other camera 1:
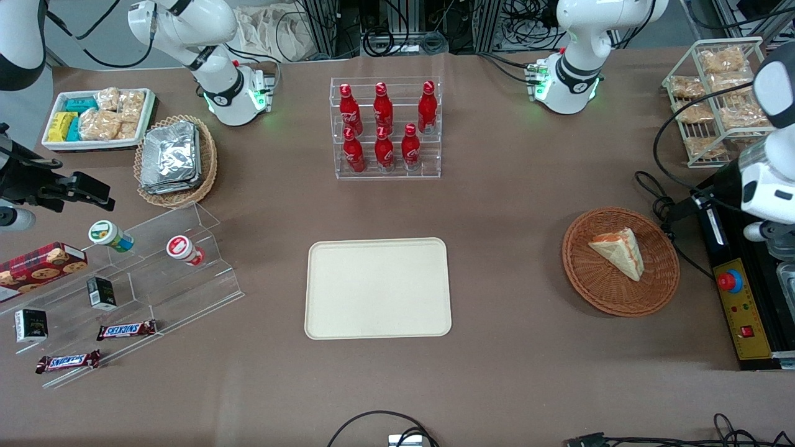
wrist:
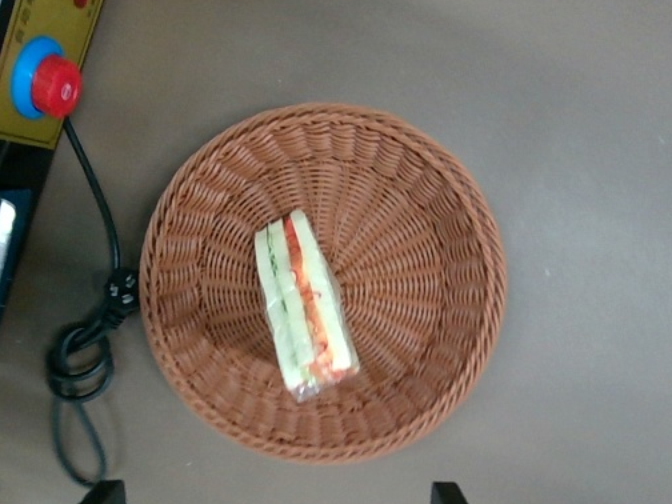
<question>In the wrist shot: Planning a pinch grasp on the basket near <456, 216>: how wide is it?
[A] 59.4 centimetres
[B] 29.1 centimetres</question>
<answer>B</answer>
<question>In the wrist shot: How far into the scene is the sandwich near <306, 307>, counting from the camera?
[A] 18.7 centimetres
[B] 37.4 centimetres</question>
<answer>B</answer>
